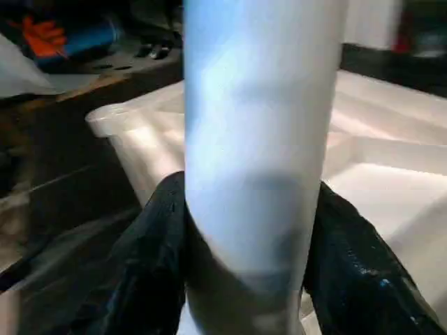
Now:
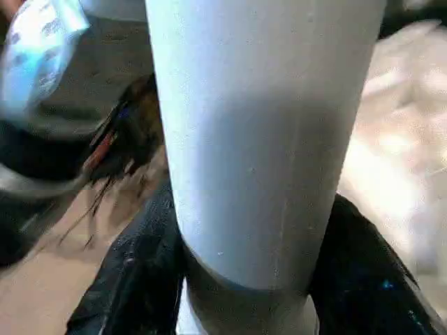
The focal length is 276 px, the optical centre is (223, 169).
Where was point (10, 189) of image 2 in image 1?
out of view
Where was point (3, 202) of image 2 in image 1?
out of view
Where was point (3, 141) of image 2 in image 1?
out of view
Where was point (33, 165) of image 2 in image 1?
out of view
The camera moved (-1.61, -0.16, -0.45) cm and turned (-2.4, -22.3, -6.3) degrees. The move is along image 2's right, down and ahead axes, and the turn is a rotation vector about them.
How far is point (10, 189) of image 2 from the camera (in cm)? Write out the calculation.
In image 1: out of view, so can't triangulate
Depth ≈ 18.9 cm
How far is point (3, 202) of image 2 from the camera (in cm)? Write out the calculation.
In image 1: out of view, so can't triangulate
Depth ≈ 19.3 cm
